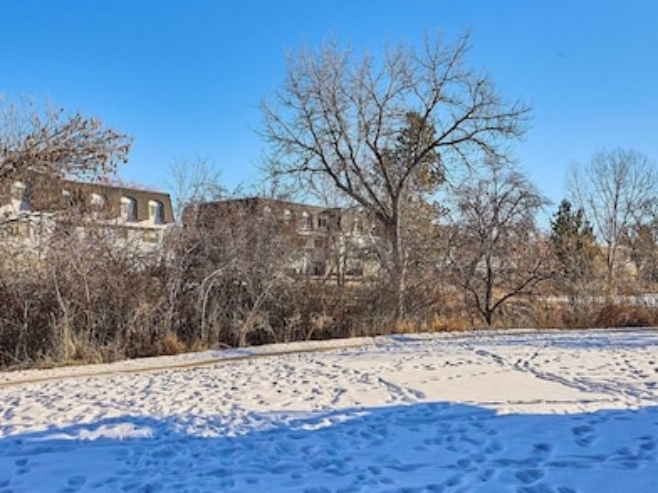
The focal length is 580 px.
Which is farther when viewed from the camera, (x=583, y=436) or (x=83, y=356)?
(x=83, y=356)

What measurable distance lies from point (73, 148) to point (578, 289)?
1393 centimetres

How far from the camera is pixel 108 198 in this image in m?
13.2

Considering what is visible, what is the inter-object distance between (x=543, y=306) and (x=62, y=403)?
46.5 feet

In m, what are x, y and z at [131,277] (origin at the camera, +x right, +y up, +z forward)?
(-3.85, -0.61, 11.40)

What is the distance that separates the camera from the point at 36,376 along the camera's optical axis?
789cm

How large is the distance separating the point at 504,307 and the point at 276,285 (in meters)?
7.79

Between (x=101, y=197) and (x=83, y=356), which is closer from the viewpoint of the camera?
(x=83, y=356)

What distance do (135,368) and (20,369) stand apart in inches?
64.3

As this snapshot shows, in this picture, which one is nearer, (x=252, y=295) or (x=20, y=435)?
(x=20, y=435)

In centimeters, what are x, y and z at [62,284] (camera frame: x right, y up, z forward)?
(-481, -69, 1055)

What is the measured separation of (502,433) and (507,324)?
1239 cm

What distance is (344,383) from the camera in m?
7.27

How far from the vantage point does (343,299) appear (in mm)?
14771

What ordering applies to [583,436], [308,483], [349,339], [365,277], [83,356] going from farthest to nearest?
1. [365,277]
2. [349,339]
3. [83,356]
4. [583,436]
5. [308,483]

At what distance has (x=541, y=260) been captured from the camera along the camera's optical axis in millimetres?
17383

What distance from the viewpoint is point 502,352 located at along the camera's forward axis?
380 inches

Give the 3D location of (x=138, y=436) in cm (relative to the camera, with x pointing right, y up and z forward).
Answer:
(-166, -166, 505)

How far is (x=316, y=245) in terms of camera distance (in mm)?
16246

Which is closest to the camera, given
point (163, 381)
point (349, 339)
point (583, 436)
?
point (583, 436)

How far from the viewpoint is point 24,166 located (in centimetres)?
1214

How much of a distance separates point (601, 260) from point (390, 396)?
1535 centimetres

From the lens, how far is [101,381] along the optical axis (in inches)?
298
